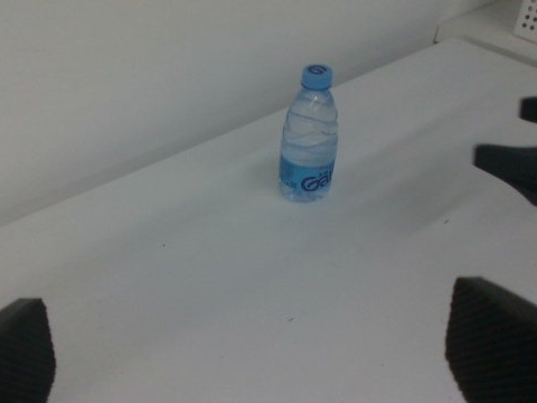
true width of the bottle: 6.0 centimetres
